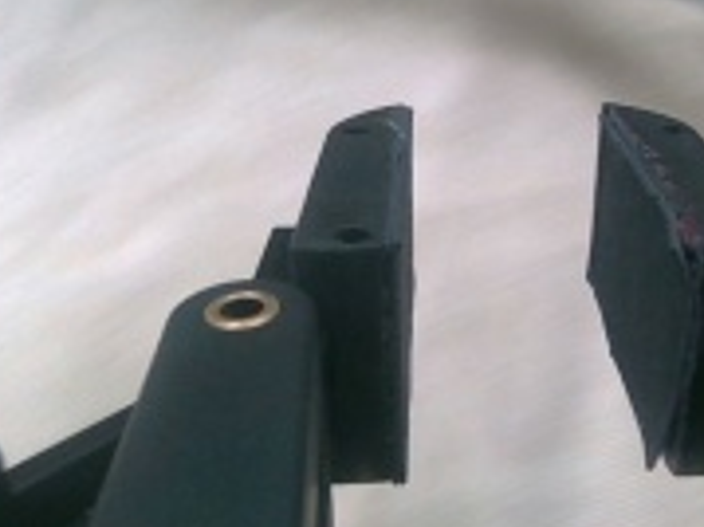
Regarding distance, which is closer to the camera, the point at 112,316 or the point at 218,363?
the point at 218,363

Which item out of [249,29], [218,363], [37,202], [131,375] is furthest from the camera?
[249,29]

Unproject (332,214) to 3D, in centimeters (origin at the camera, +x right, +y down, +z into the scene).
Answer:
(-0.2, -0.5, 8.8)

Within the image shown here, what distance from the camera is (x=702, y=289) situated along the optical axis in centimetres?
8.2

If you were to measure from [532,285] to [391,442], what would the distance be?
0.333 ft

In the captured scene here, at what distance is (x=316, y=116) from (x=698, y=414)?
141mm

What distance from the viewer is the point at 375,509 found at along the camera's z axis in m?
0.155

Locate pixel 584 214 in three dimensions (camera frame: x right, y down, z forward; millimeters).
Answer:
(54, -11, 193)

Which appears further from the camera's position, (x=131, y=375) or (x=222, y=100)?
(x=222, y=100)

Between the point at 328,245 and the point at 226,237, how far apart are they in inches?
4.31

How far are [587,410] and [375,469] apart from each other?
88mm

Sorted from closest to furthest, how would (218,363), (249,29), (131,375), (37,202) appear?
(218,363) → (131,375) → (37,202) → (249,29)

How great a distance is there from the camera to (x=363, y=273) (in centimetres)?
8.2

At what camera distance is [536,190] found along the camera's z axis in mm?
196

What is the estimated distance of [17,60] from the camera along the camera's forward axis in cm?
22.1

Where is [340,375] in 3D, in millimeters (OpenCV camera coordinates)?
(-1, 11, 86)

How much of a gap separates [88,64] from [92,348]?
0.262ft

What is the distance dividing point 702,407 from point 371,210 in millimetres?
40

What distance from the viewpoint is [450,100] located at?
0.212m

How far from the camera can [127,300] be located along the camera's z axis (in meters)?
0.182

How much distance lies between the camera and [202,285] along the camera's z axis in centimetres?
18.3

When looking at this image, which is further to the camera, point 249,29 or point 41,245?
point 249,29

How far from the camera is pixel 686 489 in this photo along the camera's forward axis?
15.4 cm
